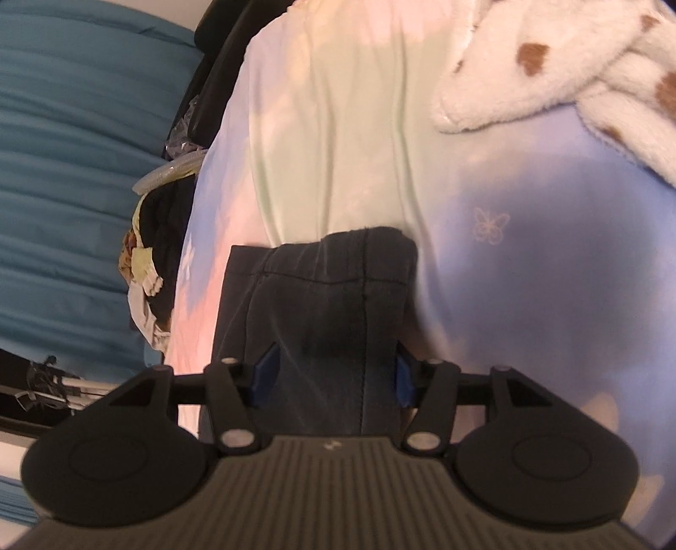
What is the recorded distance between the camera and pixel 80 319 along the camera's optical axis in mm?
1088

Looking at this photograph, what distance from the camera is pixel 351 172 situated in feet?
0.679

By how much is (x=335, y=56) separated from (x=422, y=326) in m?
0.234

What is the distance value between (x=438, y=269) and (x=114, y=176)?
1453 millimetres

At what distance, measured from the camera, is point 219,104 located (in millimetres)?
692

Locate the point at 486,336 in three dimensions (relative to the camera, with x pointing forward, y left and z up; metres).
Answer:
(0.132, -0.070, -0.028)

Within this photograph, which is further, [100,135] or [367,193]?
[100,135]

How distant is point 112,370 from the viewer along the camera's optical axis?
1136 millimetres

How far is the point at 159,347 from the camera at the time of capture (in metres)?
1.009

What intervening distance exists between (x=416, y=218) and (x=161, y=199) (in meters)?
0.996

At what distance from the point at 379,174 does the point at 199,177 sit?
379mm

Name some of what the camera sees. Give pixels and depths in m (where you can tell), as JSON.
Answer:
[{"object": "pastel sheet", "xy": [338, 127], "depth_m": 0.218}, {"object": "dark garment", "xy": [330, 292]}, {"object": "teal curtain", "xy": [76, 169], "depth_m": 0.962}]

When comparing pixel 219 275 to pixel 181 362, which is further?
pixel 181 362

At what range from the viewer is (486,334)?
0.132 metres

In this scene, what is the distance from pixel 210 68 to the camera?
1.174m

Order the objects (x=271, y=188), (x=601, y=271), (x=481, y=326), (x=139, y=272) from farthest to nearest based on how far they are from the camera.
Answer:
(x=139, y=272) → (x=271, y=188) → (x=481, y=326) → (x=601, y=271)

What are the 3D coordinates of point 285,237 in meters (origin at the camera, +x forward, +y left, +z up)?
(0.248, 0.039, 0.030)

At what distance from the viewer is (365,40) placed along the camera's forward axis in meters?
0.201
